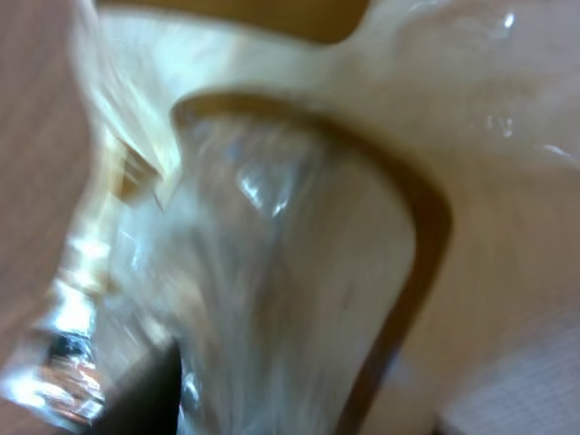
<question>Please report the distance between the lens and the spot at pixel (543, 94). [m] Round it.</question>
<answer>0.12 m</answer>
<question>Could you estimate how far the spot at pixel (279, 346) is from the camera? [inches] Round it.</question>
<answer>6 in</answer>
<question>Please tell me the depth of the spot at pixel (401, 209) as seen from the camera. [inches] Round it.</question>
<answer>5 in</answer>
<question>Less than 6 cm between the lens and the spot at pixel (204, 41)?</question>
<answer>no</answer>
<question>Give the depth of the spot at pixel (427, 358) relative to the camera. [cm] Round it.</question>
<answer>15 cm</answer>
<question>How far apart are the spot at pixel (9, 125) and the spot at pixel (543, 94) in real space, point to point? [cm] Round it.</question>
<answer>18 cm</answer>
